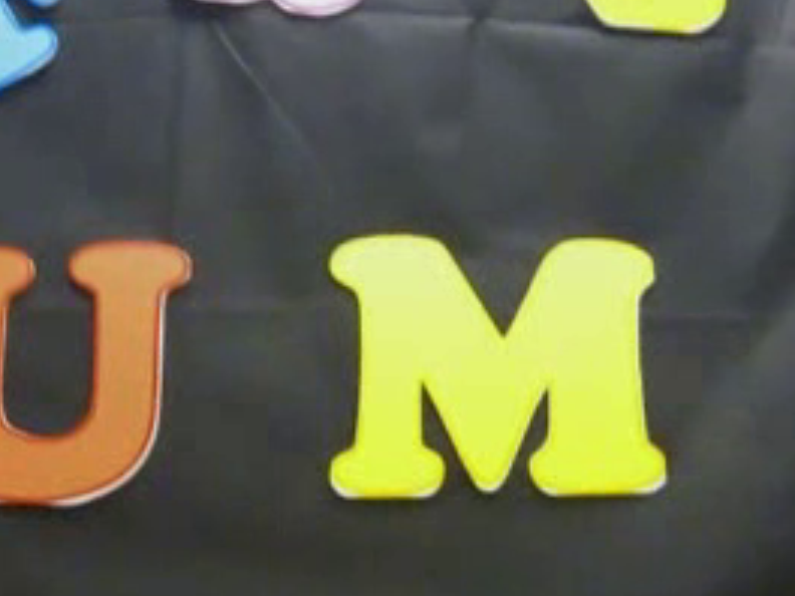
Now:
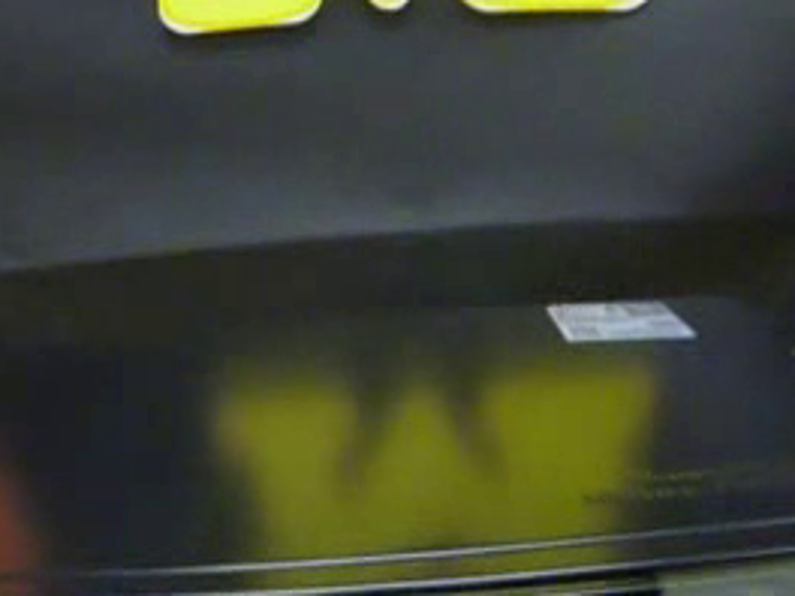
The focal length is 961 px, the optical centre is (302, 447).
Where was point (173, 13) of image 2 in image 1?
[339, 480]
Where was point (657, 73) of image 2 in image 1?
[664, 538]
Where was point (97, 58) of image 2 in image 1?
[280, 504]
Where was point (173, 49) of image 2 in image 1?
[336, 506]
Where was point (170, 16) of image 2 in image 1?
[337, 482]
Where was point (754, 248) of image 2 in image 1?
out of view
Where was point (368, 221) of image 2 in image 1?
out of view
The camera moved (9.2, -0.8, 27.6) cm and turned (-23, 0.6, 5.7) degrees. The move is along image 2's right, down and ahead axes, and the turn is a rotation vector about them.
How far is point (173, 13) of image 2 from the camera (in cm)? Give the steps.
Match in image 1: (339, 480)
Lens distortion: too large to triangulate
Depth ~ 53.2 cm
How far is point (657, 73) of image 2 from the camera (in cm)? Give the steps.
Match in image 1: (664, 538)
Lens distortion: too large to triangulate
Depth ~ 54.3 cm
